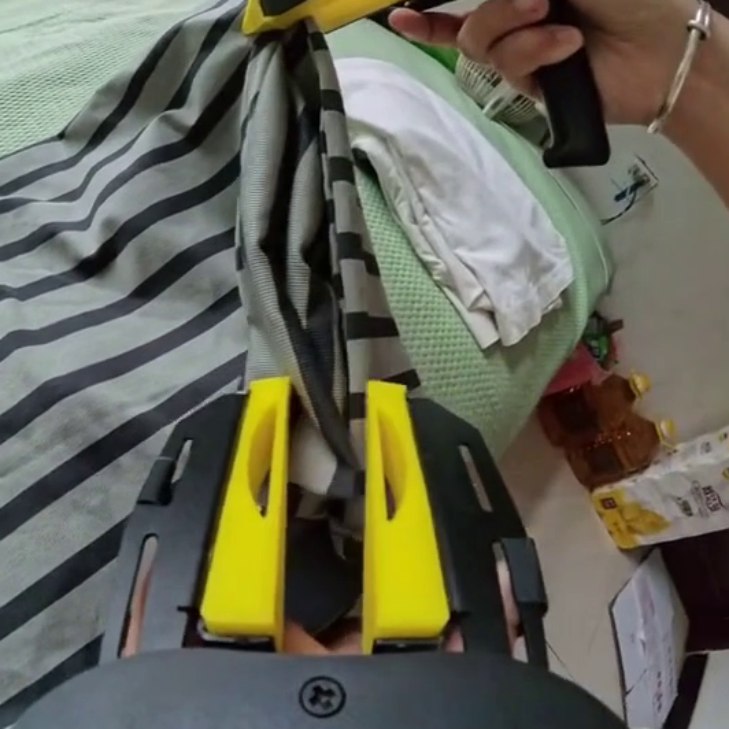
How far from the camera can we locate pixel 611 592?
105.7cm

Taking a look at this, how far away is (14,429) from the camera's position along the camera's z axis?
126 millimetres

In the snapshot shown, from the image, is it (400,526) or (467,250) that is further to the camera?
(467,250)

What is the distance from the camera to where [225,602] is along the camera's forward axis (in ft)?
0.19

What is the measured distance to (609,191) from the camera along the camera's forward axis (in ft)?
2.84

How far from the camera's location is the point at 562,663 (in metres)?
0.82

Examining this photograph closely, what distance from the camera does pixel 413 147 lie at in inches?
12.44

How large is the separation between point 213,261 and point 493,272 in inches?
9.42

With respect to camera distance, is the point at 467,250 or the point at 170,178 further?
the point at 467,250

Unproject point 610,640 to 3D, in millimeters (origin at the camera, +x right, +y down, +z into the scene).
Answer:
(883, 912, 956)

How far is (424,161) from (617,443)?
44.17 inches

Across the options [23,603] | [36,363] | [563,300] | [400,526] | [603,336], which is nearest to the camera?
[400,526]

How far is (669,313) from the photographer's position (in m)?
0.88

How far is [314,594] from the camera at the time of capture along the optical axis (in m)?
0.17

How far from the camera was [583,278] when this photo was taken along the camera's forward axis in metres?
0.57

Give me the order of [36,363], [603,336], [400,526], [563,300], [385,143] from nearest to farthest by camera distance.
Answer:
[400,526] → [36,363] → [385,143] → [563,300] → [603,336]

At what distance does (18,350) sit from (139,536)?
15.2 centimetres

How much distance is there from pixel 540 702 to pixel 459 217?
0.36 meters

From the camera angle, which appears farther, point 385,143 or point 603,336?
point 603,336

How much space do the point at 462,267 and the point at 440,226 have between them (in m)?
0.04

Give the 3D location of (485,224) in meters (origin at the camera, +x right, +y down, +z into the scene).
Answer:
(0.117, -0.136, 0.352)

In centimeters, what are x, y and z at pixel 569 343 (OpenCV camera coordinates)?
(29.4, -3.5, 51.3)

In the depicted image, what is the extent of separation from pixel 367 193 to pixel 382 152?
0.04 meters
